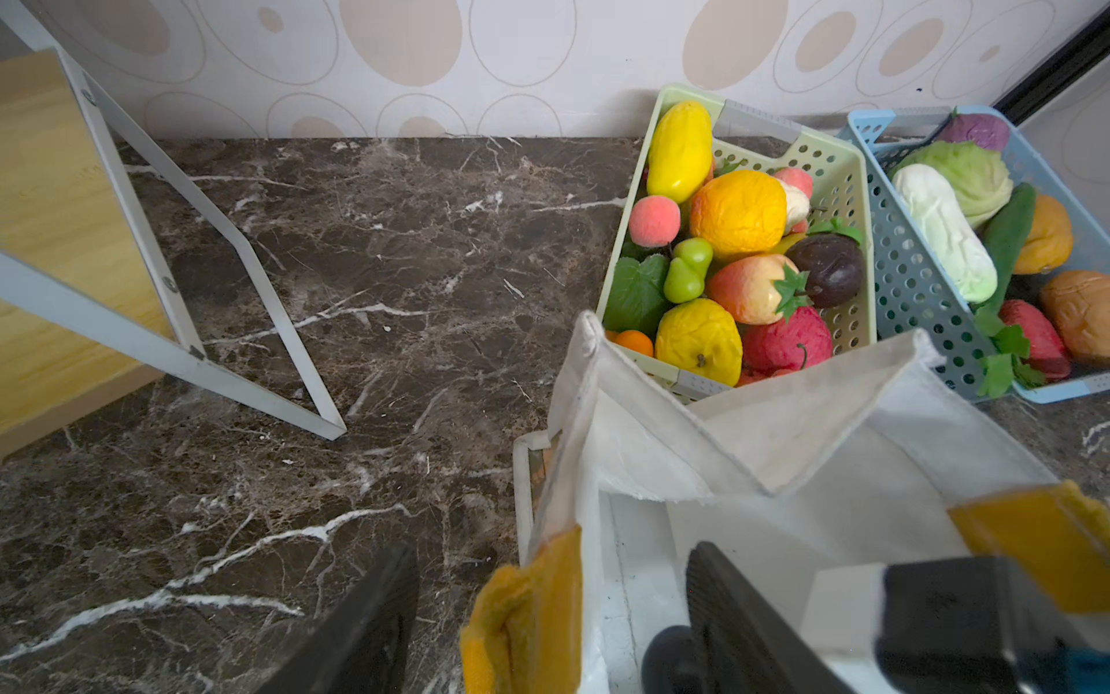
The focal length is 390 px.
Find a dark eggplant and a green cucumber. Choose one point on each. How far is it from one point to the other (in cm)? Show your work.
Dark eggplant: at (827, 254), depth ≈ 30.7 cm
Green cucumber: at (1007, 220), depth ≈ 37.0 cm
Difference in the image plane ≈ 22.3 cm
Depth difference = 37.0 − 30.7 = 6.3 cm
Distance = √(difference in the image plane² + depth difference²) = √(22.3² + 6.3²) = 23.2 cm
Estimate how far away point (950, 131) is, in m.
0.416
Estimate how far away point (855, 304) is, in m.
0.322
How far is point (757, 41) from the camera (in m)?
0.418
